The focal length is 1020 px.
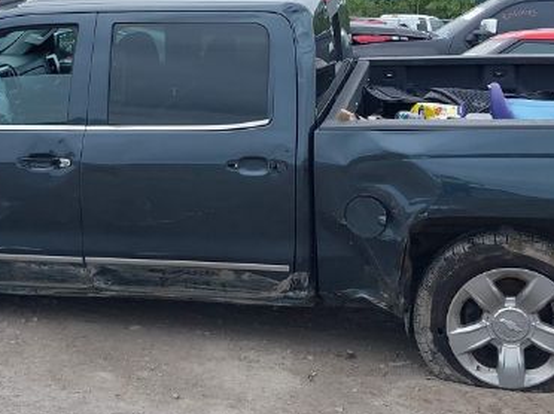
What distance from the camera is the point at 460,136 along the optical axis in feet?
15.4

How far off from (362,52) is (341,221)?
23.8 ft

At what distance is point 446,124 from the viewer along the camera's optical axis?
4717mm

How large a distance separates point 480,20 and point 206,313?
27.9 feet

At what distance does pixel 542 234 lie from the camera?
4.80 metres

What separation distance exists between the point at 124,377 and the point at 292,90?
5.27 ft

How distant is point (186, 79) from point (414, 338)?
1692 mm

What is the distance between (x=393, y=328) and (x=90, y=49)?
225 cm

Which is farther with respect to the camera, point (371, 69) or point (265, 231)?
point (371, 69)

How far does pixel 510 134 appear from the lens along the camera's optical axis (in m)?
4.65

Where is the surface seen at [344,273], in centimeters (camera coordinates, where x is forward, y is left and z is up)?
(494, -32, -32)

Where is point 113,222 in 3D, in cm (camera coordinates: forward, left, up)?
(508, 82, -8)

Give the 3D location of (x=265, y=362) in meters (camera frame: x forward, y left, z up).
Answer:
(5.17, 0.06, -0.78)

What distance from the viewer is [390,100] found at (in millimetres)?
5963

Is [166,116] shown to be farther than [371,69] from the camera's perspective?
No

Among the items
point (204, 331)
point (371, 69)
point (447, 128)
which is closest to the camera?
point (447, 128)

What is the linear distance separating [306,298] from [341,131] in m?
0.86

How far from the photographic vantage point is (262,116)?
192 inches

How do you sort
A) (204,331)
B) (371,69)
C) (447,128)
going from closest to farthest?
1. (447,128)
2. (204,331)
3. (371,69)

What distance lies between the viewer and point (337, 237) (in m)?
4.89

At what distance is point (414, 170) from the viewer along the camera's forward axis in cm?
472

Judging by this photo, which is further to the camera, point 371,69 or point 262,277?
point 371,69

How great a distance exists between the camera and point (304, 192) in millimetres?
4858
